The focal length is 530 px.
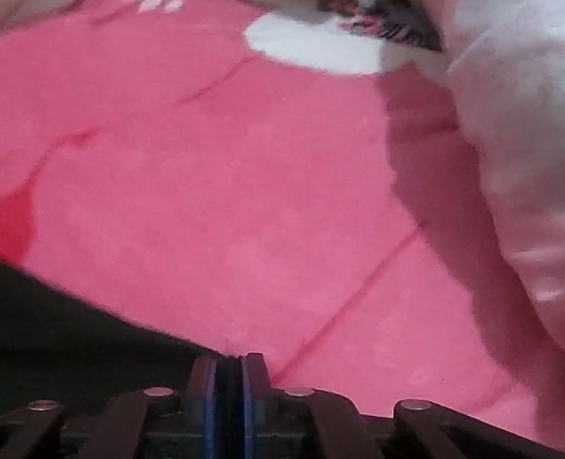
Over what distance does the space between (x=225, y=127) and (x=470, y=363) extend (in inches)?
5.83

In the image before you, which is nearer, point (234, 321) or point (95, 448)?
point (95, 448)

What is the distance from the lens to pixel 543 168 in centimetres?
15.7

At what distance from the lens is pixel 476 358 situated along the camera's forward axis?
17.6cm

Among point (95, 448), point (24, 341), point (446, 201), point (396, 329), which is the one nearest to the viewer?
point (95, 448)

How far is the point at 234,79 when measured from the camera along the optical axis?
0.898ft

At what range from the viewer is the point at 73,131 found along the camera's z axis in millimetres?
230

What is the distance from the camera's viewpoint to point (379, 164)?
240 millimetres

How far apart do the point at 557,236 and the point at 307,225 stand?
0.313 feet

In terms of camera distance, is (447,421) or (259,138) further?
(259,138)

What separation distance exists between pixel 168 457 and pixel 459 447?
0.049 meters

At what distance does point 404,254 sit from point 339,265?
27mm

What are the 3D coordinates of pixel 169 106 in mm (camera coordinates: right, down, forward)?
(-54, -60, 251)

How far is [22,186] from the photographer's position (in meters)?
0.204

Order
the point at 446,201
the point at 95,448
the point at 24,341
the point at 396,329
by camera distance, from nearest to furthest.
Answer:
the point at 95,448, the point at 24,341, the point at 396,329, the point at 446,201

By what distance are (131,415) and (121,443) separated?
1.1 cm

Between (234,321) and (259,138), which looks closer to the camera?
(234,321)

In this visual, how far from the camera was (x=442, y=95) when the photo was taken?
28.9cm

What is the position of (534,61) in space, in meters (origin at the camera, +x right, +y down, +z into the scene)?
(0.080, -0.053, 0.150)

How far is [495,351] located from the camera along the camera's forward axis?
0.178 metres

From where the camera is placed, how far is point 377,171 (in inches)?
9.30

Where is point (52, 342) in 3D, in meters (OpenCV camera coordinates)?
(-0.070, 0.035, 0.151)

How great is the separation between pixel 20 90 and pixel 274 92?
0.131m
